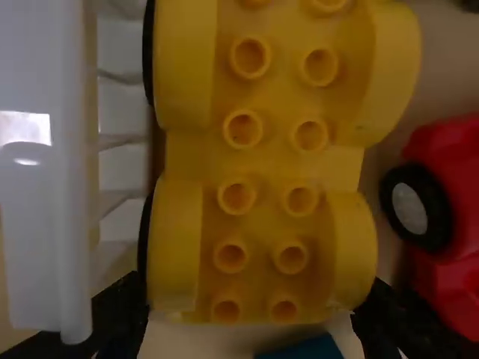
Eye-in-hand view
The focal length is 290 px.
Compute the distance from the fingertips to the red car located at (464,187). 2.7 in
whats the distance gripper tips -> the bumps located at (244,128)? 2.1 in
